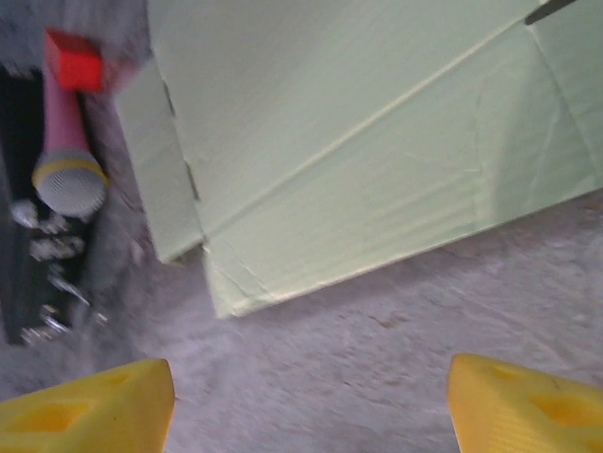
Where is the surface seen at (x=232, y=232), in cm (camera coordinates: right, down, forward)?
(-2.9, 0.3, 16.8)

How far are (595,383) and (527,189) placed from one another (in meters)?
0.049

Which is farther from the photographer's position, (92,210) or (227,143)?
(92,210)

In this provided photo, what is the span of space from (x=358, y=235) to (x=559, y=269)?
54 millimetres

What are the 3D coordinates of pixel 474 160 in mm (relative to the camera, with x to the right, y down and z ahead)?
(43, -16, 98)

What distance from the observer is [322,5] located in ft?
0.397

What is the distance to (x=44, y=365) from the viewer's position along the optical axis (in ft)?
2.365

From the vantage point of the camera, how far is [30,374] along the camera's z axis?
70.3cm

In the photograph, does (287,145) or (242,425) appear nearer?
(287,145)

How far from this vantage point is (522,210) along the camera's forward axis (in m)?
0.094

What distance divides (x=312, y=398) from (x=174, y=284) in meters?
0.136

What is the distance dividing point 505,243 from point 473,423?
47mm

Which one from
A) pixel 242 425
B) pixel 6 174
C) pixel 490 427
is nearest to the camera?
pixel 490 427

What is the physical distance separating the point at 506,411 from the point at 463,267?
5.2 centimetres

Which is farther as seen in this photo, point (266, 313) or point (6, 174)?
point (6, 174)

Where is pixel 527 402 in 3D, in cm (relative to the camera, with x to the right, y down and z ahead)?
(3.9, 3.1, 6.8)

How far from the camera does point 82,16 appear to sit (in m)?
0.359

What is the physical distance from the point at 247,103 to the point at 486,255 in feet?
0.329

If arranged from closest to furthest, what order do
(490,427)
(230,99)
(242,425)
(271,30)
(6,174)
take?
(490,427) → (271,30) → (230,99) → (242,425) → (6,174)

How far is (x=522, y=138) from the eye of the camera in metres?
0.094

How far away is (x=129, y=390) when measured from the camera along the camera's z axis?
7.5cm

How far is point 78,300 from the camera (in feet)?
1.486

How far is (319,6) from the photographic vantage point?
0.399 feet
